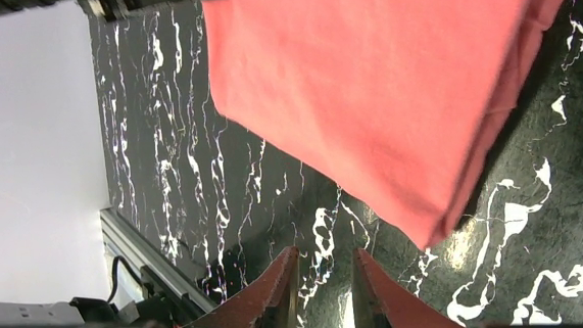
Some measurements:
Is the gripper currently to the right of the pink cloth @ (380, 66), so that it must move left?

No.

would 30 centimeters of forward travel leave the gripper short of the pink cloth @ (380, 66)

No.

